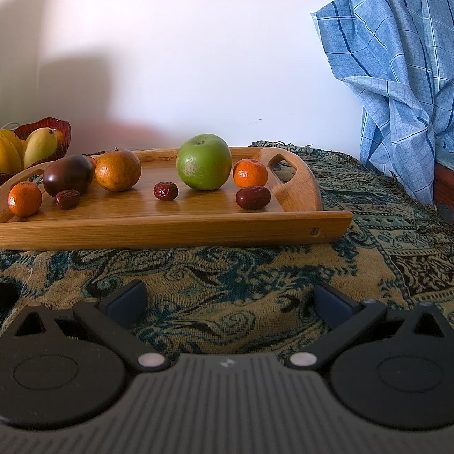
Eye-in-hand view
To get the red bowl at (65, 128) over to the green apple, would it have to go right or left in the image? Answer: right
If the wooden tray at (131, 218) is the reference, is the red bowl at (65, 128) farther from the camera or closer? Answer: farther
Locate the blue checked cloth at (420, 63) first; is the wooden tray at (131, 218) on its left or right side in the image? Answer: left
